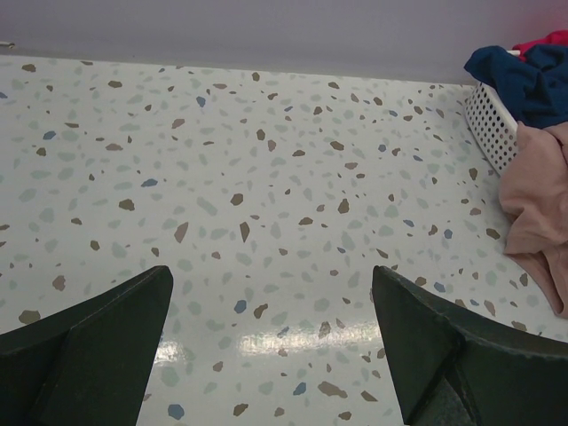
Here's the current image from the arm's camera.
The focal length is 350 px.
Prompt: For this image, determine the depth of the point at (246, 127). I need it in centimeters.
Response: The camera is separated from the point at (246, 127) by 49.6 cm.

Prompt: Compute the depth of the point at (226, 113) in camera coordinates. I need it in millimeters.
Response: The camera is separated from the point at (226, 113) by 502 mm.

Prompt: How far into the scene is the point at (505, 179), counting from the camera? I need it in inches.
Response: Seen from the camera, the point at (505, 179) lies at a depth of 18.2 in.

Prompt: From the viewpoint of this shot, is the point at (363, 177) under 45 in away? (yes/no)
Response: Yes.

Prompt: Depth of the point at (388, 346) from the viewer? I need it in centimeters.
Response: The point at (388, 346) has a depth from the camera of 12.6 cm.

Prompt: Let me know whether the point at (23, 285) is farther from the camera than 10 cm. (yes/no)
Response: Yes.

